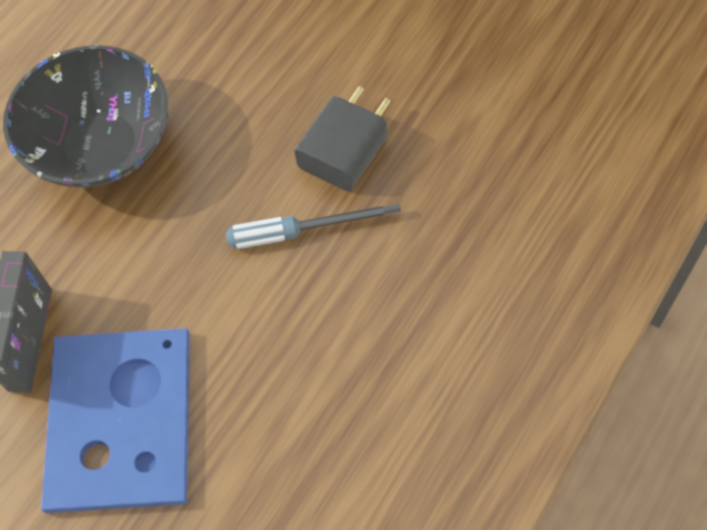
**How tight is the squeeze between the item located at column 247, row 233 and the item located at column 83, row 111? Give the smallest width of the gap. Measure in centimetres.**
6.4 cm

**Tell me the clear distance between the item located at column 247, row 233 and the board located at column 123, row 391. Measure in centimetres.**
5.6 cm

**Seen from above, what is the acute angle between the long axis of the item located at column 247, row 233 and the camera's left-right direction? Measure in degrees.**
10°

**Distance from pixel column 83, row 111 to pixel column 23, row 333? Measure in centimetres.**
16.5 cm

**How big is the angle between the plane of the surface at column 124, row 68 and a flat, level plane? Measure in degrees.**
60°

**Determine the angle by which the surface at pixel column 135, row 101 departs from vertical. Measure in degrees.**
46°

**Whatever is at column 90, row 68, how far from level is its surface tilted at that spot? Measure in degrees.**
57°

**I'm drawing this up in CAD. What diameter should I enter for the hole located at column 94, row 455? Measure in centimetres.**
1.7 cm

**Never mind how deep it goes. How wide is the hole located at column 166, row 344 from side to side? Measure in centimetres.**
0.6 cm

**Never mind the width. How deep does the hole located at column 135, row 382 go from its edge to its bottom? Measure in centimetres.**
0.6 cm

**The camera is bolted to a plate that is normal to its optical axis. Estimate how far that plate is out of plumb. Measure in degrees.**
64°

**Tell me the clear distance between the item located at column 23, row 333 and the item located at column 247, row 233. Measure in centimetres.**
10.6 cm

